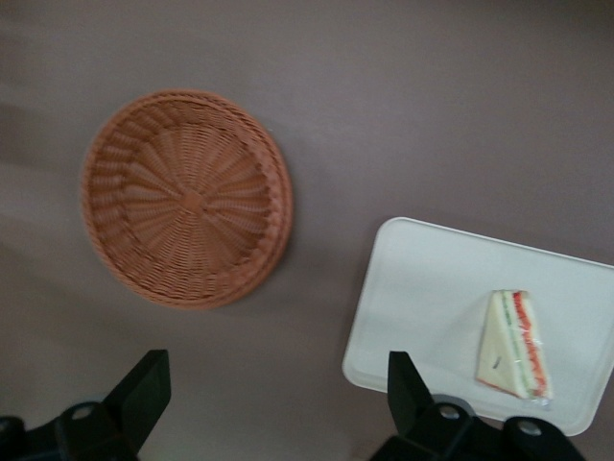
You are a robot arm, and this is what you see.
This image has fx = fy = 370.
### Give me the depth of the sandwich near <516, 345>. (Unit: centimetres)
49.4

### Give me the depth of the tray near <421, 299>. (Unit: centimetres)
54.3

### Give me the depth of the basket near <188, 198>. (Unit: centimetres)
53.7

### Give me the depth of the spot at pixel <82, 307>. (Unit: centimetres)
58.7

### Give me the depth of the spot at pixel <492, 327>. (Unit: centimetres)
53.4

